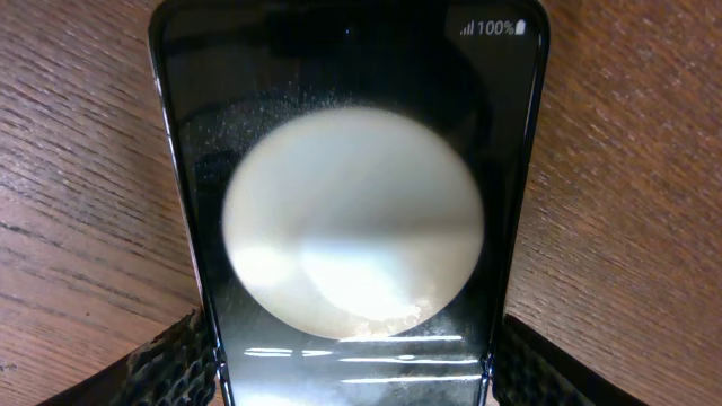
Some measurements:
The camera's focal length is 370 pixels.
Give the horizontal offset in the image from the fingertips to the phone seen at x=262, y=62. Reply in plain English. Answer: The off-center distance of the phone seen at x=262, y=62 from the gripper centerline is 17mm to the left.
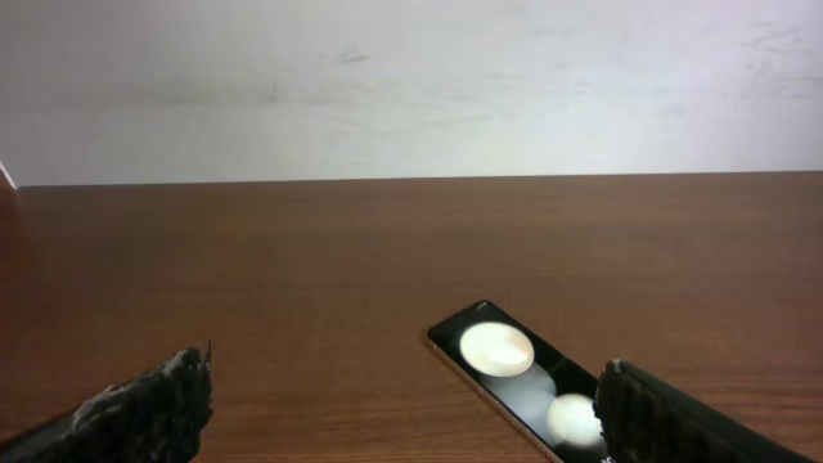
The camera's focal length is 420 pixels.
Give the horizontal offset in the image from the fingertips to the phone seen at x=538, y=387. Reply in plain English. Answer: The off-center distance of the phone seen at x=538, y=387 from the gripper centerline is 90mm to the right.
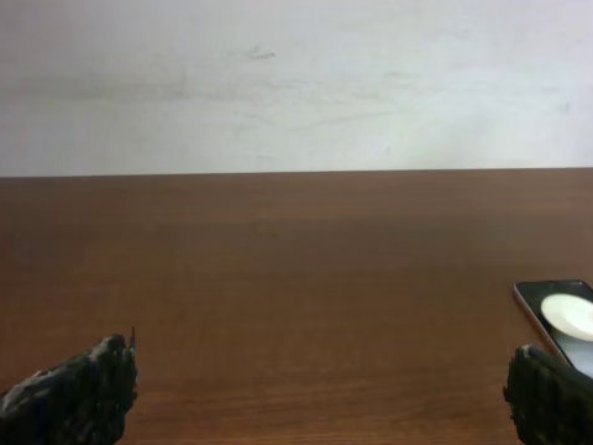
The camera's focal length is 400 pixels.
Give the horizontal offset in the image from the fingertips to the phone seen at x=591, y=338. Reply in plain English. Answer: The off-center distance of the phone seen at x=591, y=338 from the gripper centerline is 215mm to the right.
